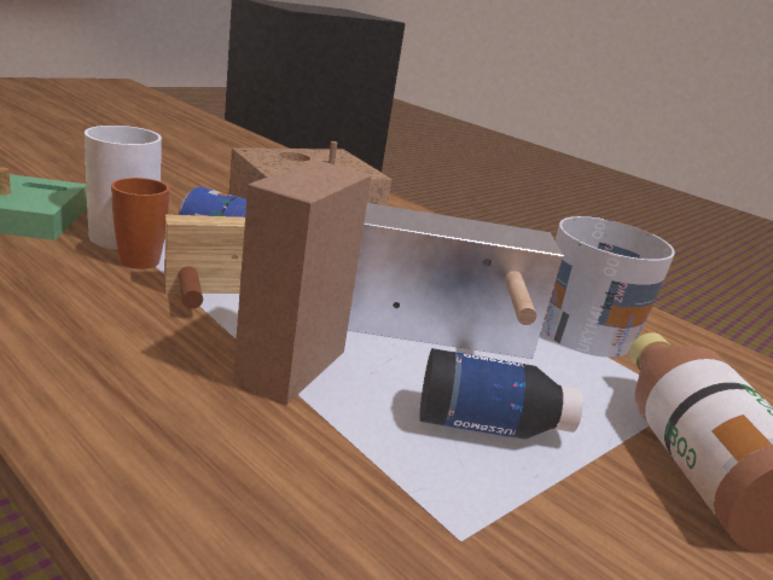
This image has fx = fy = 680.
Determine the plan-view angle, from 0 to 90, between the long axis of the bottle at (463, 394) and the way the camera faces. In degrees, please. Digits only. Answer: 89
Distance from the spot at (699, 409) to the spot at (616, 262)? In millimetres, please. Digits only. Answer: 156
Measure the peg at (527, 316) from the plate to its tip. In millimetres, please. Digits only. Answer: 65
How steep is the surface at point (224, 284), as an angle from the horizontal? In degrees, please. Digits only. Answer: 90
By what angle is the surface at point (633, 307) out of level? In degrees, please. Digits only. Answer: 86
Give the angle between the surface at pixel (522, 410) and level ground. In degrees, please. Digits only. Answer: 72
